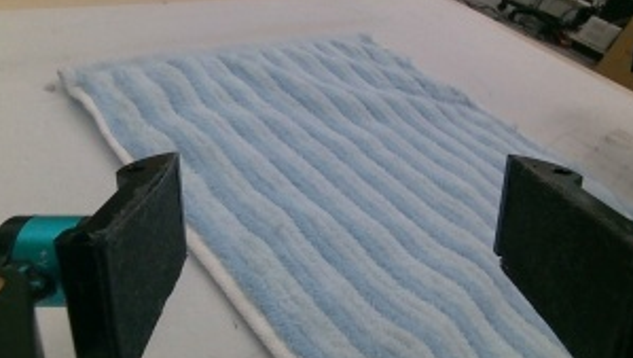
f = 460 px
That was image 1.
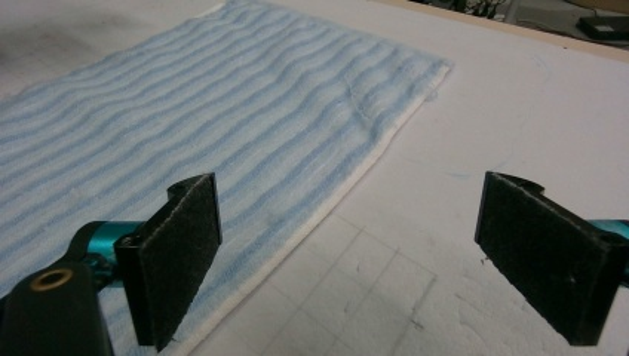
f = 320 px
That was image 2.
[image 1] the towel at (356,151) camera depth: 26.5 cm
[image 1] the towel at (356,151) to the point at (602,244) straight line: 19.4 cm
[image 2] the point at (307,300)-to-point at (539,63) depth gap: 12.3 cm
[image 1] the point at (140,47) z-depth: 28.4 cm
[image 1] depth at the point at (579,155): 34.7 cm
